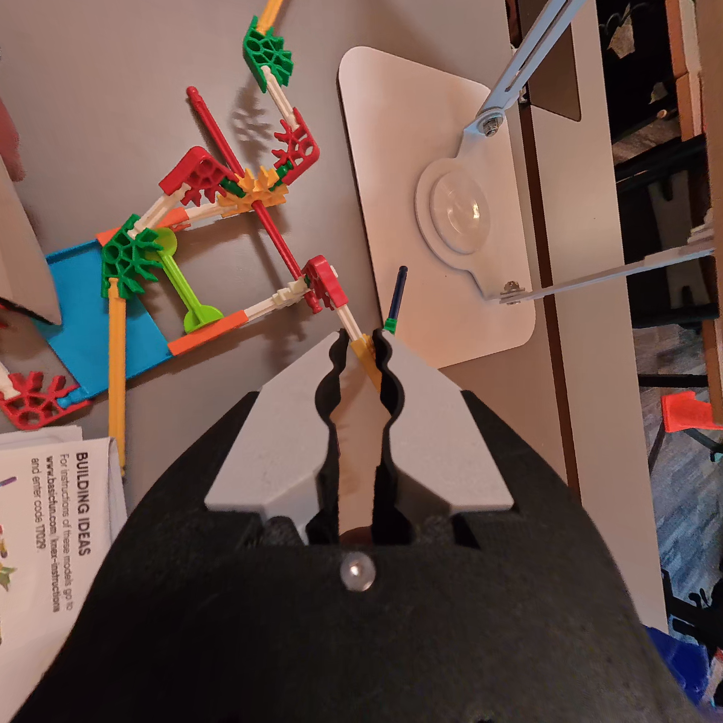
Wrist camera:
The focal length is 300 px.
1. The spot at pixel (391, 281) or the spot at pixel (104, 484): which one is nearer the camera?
spot at pixel (104, 484)
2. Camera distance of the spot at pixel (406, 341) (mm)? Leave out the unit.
217
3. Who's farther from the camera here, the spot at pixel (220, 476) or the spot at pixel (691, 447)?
spot at pixel (691, 447)
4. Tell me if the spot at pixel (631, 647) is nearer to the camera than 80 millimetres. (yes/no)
Yes.
